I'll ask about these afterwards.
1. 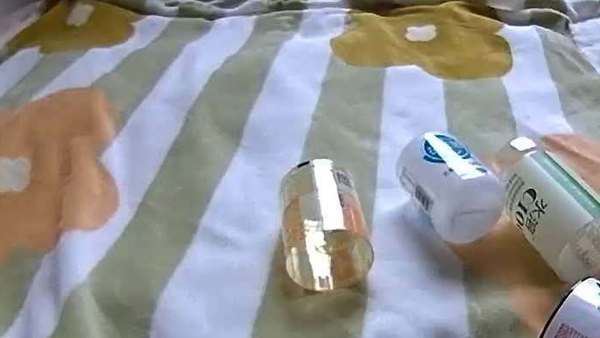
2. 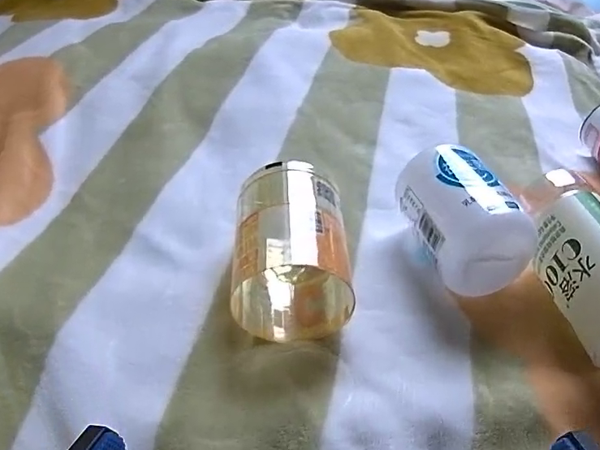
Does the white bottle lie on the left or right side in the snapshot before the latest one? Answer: right
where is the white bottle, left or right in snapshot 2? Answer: right
